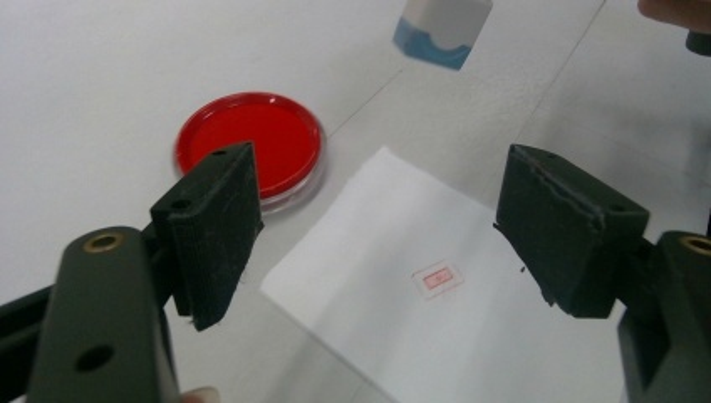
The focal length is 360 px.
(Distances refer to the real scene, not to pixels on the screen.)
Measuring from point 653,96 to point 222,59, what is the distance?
309 millimetres

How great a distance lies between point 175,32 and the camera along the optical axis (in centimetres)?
26.7

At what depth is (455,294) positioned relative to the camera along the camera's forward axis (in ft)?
0.540

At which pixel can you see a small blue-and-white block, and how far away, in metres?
(440,27), 0.116 metres

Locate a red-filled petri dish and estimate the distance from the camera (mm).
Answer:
(269, 143), 193 mm

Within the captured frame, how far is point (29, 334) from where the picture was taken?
0.060 m

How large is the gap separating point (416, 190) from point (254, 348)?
11.1 cm

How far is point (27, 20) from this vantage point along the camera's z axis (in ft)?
0.866

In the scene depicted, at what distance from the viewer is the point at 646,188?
8.21 inches

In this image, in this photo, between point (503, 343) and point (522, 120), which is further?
point (522, 120)

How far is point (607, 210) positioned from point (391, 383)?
4.13 inches

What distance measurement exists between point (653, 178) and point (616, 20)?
194 millimetres

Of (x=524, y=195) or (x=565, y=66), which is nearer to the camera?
(x=524, y=195)

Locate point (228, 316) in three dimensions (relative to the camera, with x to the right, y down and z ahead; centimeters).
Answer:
(-5.3, 4.9, 15.3)

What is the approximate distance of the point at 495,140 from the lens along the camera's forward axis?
0.223 meters

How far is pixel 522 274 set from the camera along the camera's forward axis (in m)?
0.173

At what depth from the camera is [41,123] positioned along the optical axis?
208 millimetres

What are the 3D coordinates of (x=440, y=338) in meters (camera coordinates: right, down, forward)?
(0.037, 0.058, 0.153)

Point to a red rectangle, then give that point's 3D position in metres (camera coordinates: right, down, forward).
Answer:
(436,279), at (0.039, 0.037, 0.168)

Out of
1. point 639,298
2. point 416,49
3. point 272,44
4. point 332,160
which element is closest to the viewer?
point 639,298

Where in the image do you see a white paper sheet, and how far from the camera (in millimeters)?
(394, 309), 159 millimeters
